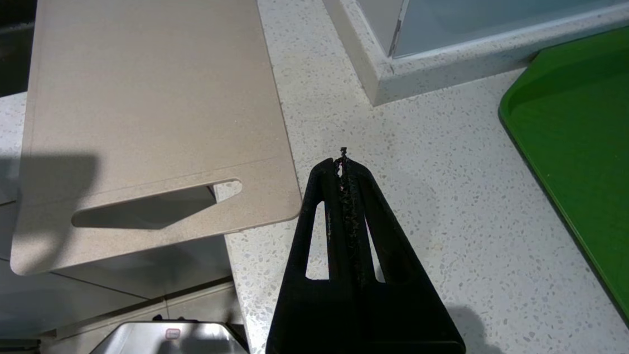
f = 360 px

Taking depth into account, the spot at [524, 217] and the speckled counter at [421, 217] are 3.4 in apart.
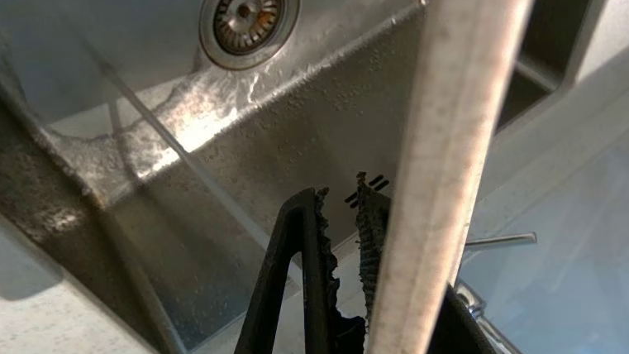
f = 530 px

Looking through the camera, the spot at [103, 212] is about 21.9 in away.
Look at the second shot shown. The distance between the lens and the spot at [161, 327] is 19.2 in.
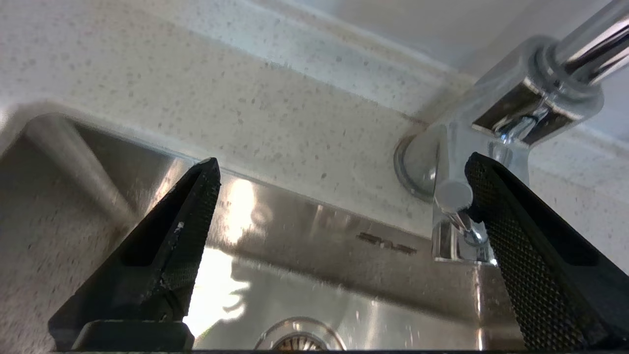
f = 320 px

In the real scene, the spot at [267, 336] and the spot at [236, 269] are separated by 3.4 in, point to point.
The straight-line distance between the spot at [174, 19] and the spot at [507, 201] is 10.1 in.
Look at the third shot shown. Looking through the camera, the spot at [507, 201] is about 3.6 in away.
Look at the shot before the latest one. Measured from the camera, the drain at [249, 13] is 22.0 in away.
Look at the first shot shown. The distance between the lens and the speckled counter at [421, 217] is 11.9 in.
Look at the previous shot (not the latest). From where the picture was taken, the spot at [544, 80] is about 24.2 in away.
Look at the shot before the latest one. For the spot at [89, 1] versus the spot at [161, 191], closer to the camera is the spot at [89, 1].
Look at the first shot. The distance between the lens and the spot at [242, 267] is 11.3 in.
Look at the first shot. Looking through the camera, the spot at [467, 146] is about 13.2 in away.
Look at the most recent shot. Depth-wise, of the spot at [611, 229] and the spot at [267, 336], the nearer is the spot at [611, 229].
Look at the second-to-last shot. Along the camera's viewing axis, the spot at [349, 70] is 25.2 in out.
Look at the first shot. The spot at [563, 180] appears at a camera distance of 12.4 in.
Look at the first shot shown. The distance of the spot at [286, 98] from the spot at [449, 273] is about 8.6 in.
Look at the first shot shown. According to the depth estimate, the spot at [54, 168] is 12.5 in from the camera.
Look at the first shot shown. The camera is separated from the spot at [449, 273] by 10.9 in.
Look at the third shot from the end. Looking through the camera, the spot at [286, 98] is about 14.2 in away.
